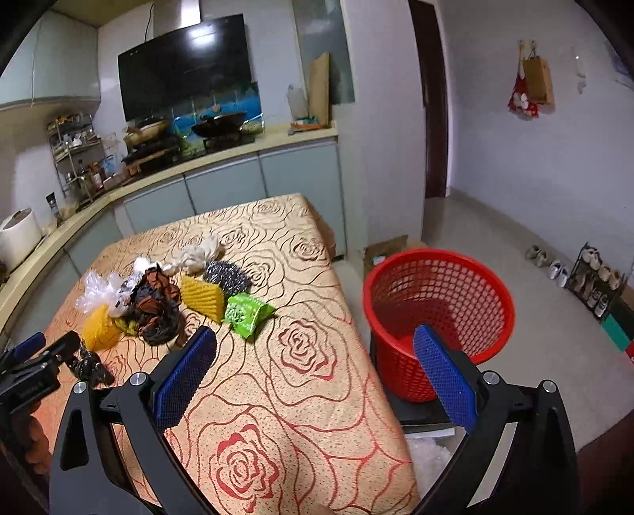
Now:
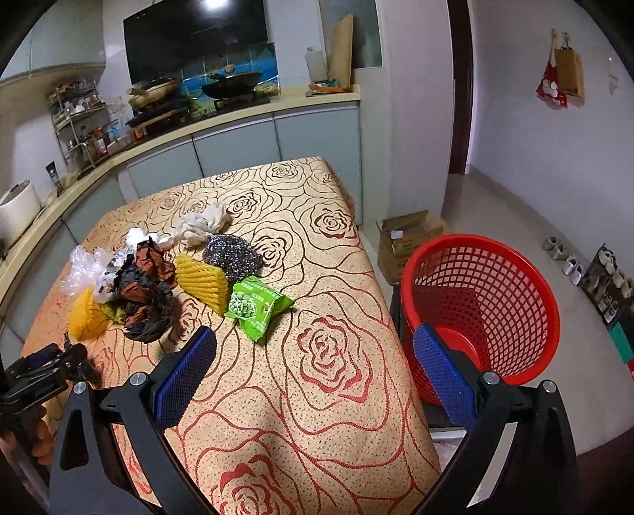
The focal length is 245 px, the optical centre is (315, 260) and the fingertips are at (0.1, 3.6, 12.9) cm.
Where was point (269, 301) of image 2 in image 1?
[256, 307]
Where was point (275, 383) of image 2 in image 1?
[261, 369]
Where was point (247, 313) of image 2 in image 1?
[239, 319]
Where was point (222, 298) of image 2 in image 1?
[219, 309]
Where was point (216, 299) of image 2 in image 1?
[214, 309]
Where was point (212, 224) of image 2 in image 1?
[208, 254]
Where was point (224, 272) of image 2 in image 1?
[220, 289]
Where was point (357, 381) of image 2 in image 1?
[325, 364]
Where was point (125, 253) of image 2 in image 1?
[136, 276]
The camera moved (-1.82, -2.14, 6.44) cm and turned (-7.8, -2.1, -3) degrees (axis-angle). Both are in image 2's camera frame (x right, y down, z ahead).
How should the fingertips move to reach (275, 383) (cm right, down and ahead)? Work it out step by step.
Match in image 1: (261, 369)
Lens distortion: large, but it mostly cancels out here
Corrected for the turn = (261, 369) rotated by (7.8, 2.1, 3) degrees = (268, 328)
Disparity in y = 328 − 383 = -55 px
Pixels from centre = 328 − 260 = 68 px
Depth = (focal length × move down − pixels from centre × move ahead) / disparity = (245 × (-2.14) − 68 × 6.44) / (-55) = (-524.3 − 437.92) / (-55) = -962.22 / (-55) = 17.5 cm
Right of the camera ≈ -3.2 cm
Down from the camera ≈ 9.8 cm
Offset = (right, down, depth) − fingertips = (-3.2, 9.8, 17.5) − (0.1, 3.6, 12.9) = (-3.3, 6.2, 4.6) cm
Between the fingers? no
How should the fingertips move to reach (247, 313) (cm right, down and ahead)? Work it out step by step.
Match in image 1: (239, 319)
Lens distortion: small
Corrected for the turn = (239, 319) rotated by (7.8, 2.1, 3) degrees = (248, 281)
Disparity in y = 281 − 313 = -32 px
Pixels from centre = 281 − 260 = 21 px
Depth = (focal length × move down − pixels from centre × move ahead) / disparity = (245 × (-2.14) − 21 × 6.44) / (-32) = (-524.3 − 135.24) / (-32) = -659.54 / (-32) = 20.6 cm
Right of the camera ≈ -5.9 cm
Down from the camera ≈ 4.7 cm
Offset = (right, down, depth) − fingertips = (-5.9, 4.7, 20.6) − (0.1, 3.6, 12.9) = (-6.0, 1.1, 7.7) cm
Between the fingers? no
